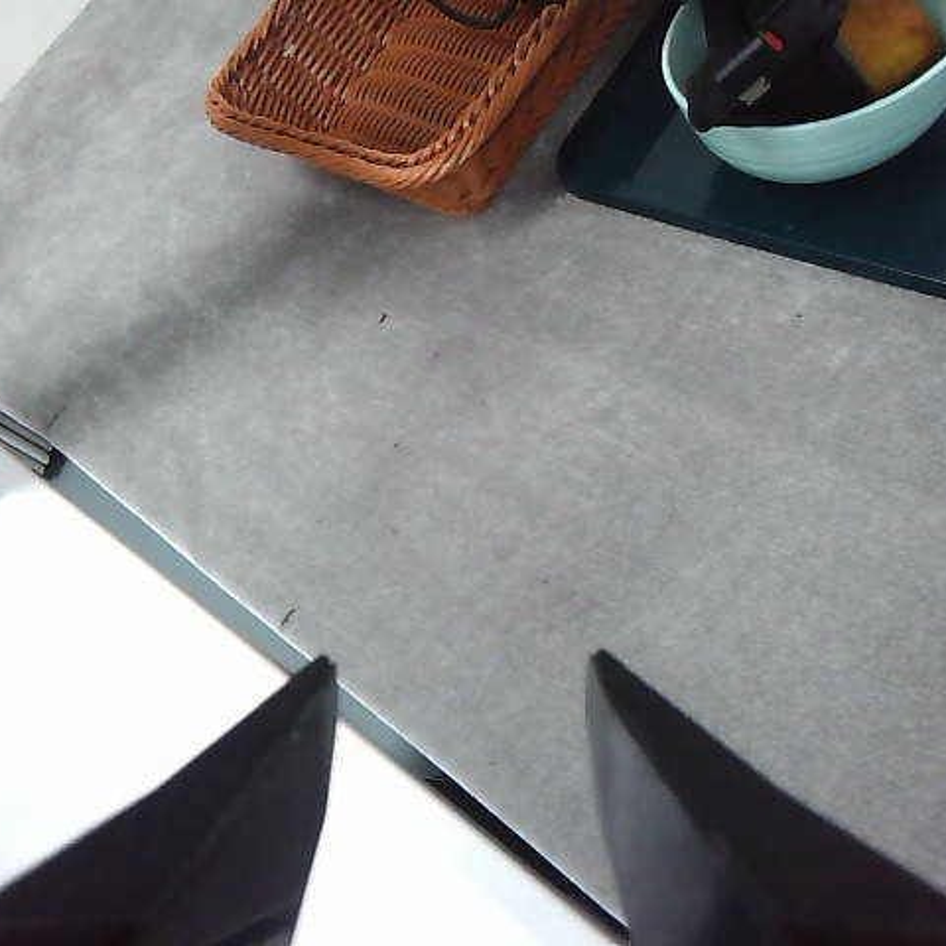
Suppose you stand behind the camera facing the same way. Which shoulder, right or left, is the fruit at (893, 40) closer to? Right.
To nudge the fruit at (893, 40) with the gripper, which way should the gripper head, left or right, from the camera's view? Right.
